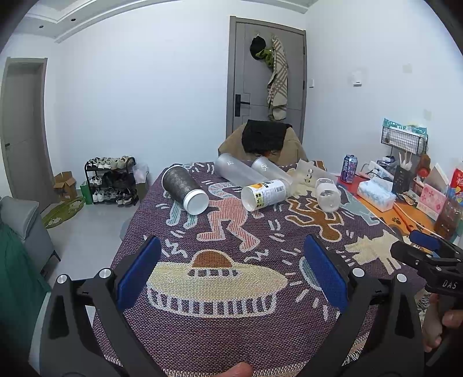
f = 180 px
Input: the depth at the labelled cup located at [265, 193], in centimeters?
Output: 42
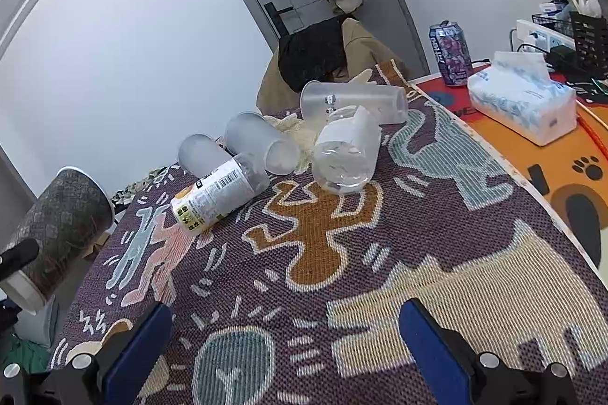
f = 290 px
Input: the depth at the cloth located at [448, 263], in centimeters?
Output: 19
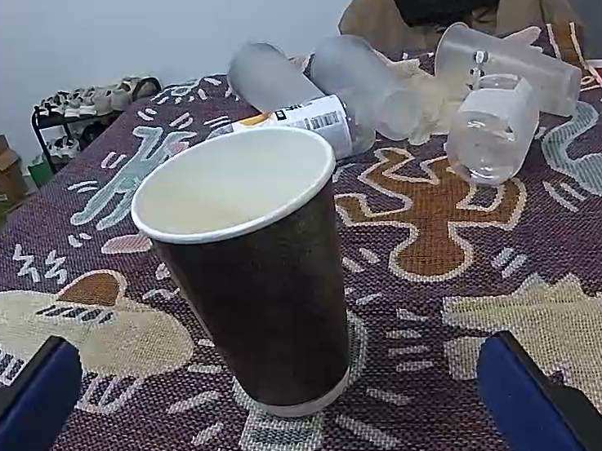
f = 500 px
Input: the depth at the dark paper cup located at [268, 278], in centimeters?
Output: 19
